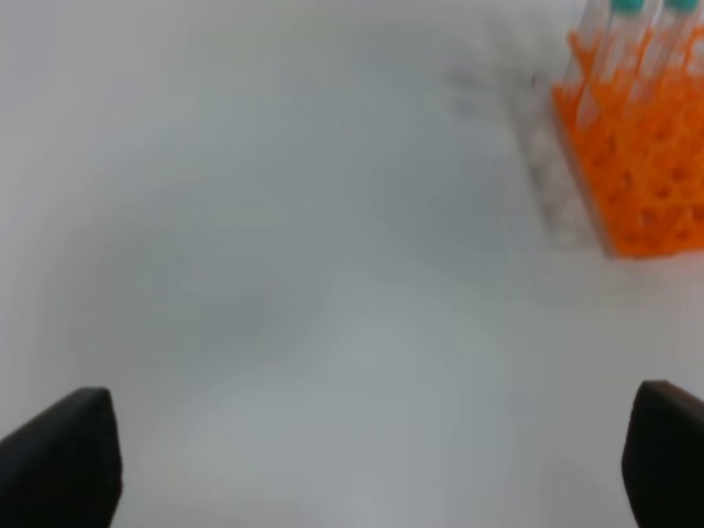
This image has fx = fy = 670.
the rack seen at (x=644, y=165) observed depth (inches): 17
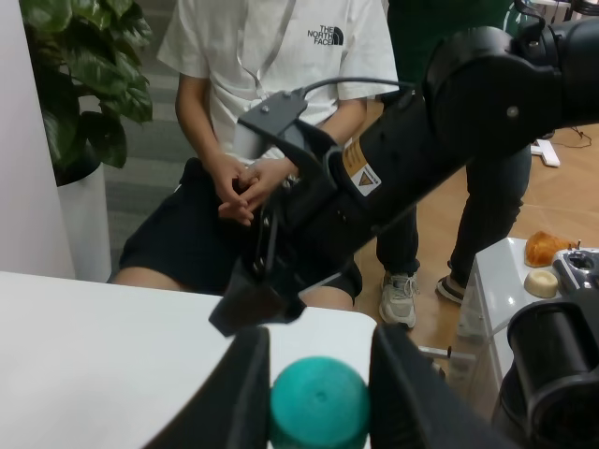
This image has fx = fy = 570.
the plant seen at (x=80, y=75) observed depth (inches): 37
